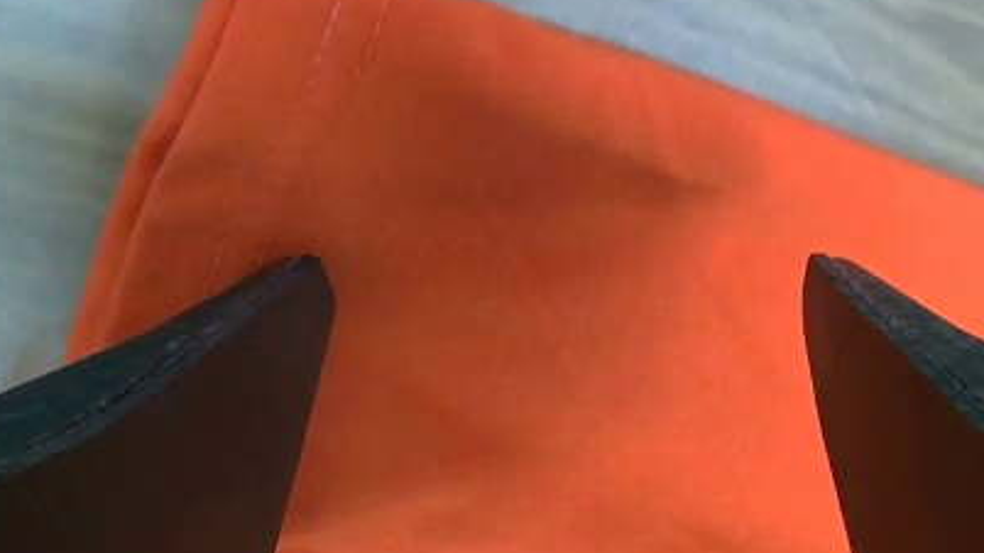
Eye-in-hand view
1. Report fingertip-to-cloth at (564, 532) range.
approx. 2.2 inches
